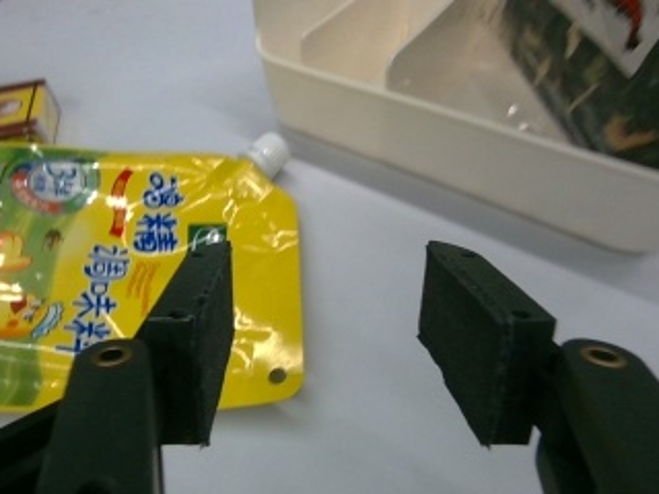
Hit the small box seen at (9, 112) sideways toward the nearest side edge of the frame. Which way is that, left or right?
left

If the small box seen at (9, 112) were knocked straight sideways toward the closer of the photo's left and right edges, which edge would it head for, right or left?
left

